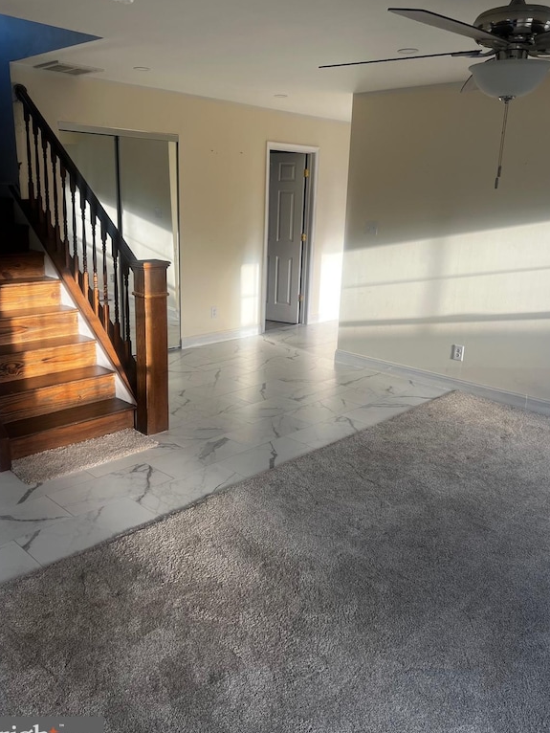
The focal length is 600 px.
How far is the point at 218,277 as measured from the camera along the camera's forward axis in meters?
6.25

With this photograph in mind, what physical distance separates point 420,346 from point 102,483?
3.10 m

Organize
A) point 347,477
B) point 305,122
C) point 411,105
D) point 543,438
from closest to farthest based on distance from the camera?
point 347,477 < point 543,438 < point 411,105 < point 305,122

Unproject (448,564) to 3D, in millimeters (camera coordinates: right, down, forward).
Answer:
(762, 869, 2654)

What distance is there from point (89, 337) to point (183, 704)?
289 centimetres

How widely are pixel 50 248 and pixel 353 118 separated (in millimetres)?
2850

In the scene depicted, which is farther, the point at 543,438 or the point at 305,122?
the point at 305,122

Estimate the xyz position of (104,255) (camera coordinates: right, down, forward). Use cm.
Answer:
(-109, -71, 382)

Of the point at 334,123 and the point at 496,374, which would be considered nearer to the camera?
the point at 496,374

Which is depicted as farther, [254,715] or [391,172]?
[391,172]

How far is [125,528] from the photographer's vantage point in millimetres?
2827

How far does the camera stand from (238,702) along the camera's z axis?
189 cm

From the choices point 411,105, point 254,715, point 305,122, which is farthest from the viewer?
point 305,122

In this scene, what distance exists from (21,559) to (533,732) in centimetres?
202

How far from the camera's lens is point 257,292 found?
22.1 ft

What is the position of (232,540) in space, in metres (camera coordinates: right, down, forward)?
(-0.19, 0.79, 2.76)

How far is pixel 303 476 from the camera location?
3.42m

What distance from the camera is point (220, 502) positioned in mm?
3086

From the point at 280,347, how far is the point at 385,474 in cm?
302

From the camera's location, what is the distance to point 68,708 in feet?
6.03

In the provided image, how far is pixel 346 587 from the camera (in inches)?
97.0

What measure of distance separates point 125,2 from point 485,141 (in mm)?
2889

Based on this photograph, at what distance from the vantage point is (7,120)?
176 inches
